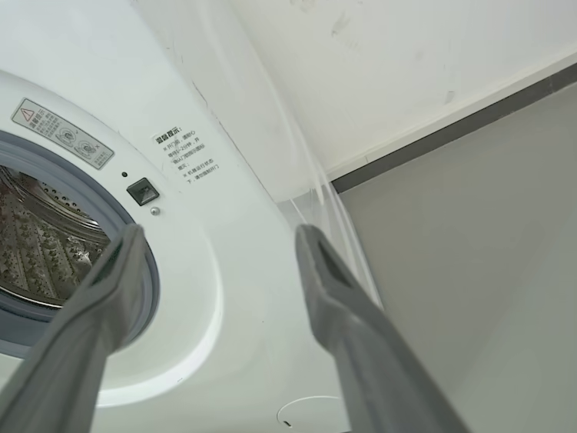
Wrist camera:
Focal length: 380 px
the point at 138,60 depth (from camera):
24.3 cm
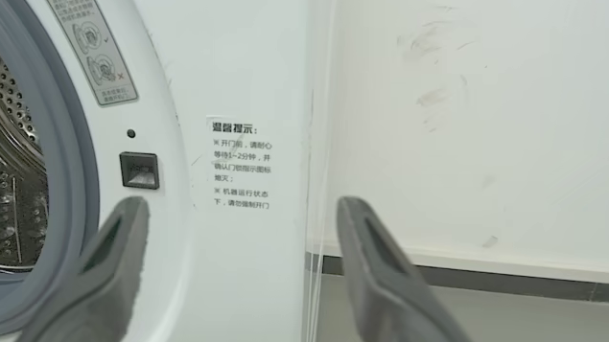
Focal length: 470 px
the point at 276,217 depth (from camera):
25.2 cm
